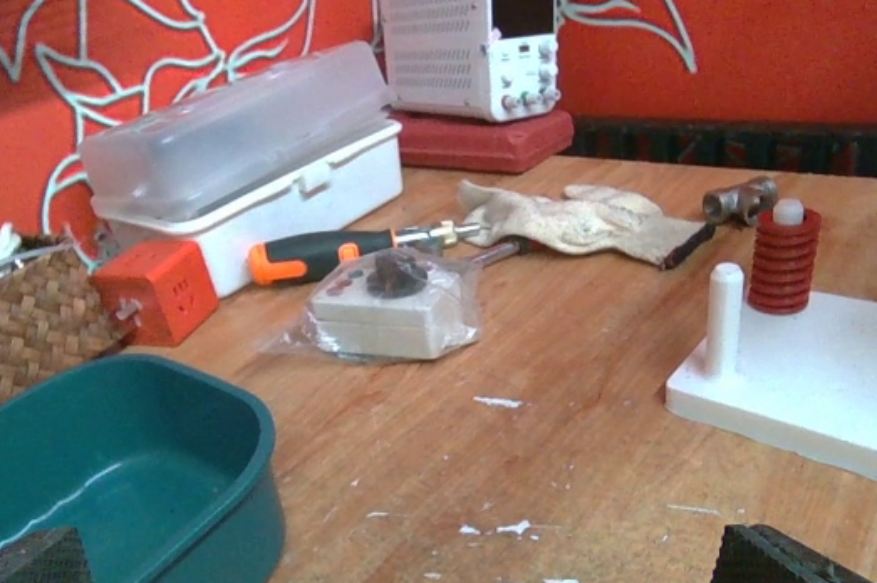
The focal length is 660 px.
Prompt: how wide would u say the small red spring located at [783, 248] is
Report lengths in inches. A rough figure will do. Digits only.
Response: 1

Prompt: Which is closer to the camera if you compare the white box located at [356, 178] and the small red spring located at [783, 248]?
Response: small red spring

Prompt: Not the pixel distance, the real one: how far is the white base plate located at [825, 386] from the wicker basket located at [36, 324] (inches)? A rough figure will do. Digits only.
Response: 18

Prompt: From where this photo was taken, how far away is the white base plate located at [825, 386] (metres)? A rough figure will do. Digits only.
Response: 0.30

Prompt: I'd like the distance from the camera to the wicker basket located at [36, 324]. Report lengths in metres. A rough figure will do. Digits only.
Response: 0.42

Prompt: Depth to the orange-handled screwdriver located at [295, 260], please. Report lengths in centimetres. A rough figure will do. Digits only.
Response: 51

